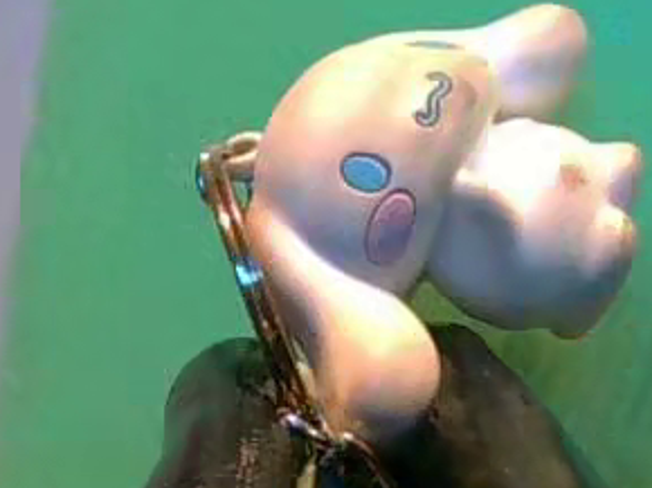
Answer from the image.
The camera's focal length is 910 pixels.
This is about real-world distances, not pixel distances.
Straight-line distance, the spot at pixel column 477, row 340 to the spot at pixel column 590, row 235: 15 millimeters.
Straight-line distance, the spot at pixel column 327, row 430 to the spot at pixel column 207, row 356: 17 millimeters.
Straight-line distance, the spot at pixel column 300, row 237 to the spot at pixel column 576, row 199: 28 millimeters.
